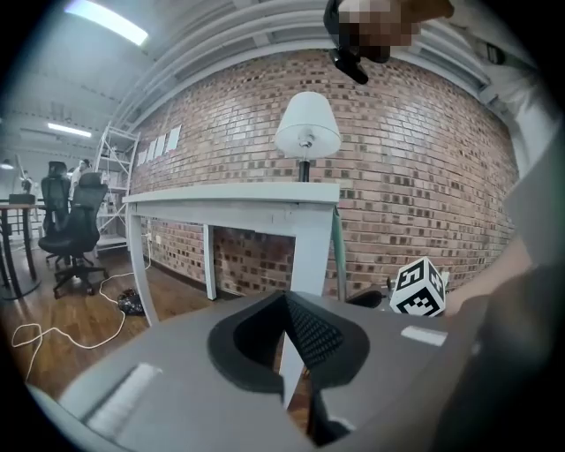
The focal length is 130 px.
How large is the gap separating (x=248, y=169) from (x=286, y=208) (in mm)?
790

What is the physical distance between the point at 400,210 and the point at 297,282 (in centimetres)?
84.2

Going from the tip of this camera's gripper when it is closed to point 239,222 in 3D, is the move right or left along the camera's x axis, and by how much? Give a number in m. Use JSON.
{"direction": "left", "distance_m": 0.081}

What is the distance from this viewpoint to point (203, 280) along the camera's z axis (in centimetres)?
101.7

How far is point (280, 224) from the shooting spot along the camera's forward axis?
203mm

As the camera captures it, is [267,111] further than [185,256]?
No

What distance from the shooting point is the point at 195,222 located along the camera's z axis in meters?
0.259

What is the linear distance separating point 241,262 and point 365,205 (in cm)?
89.3

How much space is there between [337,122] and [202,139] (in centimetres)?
110.0

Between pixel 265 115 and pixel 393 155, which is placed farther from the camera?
pixel 265 115

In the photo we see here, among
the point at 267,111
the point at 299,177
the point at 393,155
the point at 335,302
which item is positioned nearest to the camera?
the point at 335,302

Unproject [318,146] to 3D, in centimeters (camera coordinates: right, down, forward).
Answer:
(12.1, -26.4, 39.4)

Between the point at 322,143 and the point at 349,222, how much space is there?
0.505m

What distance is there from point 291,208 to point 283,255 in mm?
670

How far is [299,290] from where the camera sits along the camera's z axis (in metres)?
0.200

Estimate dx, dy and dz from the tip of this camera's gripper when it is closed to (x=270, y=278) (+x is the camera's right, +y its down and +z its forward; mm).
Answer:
(-82, 305, 753)

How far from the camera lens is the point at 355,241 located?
0.724 meters

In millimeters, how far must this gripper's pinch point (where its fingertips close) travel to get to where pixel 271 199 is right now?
124

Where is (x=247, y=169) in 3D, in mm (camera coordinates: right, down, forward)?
(-235, -392, 865)

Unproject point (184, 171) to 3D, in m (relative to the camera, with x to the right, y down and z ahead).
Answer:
(-0.903, -0.501, 1.024)

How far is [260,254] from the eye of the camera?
2.849 feet

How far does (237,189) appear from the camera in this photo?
0.190 metres

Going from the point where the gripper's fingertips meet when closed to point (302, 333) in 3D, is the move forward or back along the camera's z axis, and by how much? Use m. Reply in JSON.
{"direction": "back", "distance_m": 0.031}

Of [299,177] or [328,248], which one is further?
[299,177]

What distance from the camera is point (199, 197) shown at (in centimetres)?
21.1

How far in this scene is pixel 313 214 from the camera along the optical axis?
188 millimetres

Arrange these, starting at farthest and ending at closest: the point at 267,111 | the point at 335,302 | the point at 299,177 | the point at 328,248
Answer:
the point at 267,111
the point at 299,177
the point at 328,248
the point at 335,302
